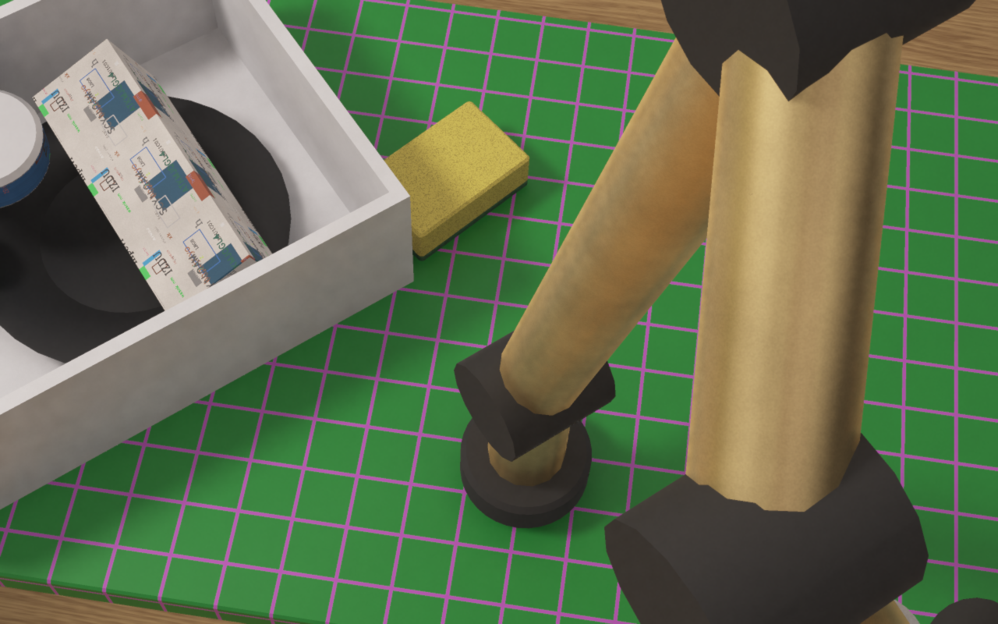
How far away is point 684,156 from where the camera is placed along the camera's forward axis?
1.763 feet

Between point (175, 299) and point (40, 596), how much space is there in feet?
3.464

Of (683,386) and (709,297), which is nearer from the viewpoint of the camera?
(709,297)

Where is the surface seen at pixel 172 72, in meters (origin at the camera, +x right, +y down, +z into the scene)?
(-0.266, -0.194, 1.208)

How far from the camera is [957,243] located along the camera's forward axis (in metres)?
1.157

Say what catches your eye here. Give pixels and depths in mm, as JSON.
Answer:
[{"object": "box", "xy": [149, 175], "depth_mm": 1039}]

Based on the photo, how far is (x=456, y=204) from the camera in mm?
1115

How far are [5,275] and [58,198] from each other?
78 millimetres

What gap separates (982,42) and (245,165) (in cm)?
161.4

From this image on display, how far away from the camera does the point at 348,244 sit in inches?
40.30

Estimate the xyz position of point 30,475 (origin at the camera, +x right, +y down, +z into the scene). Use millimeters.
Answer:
(-322, 112, 1019)

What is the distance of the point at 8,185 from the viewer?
1.047m

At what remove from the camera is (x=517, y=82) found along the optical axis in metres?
1.217

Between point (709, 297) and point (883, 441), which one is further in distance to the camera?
point (883, 441)

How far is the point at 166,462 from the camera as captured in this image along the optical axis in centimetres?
105.2

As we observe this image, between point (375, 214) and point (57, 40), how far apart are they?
0.313 meters

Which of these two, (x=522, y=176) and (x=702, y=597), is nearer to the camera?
(x=702, y=597)

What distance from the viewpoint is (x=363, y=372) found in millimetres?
1090
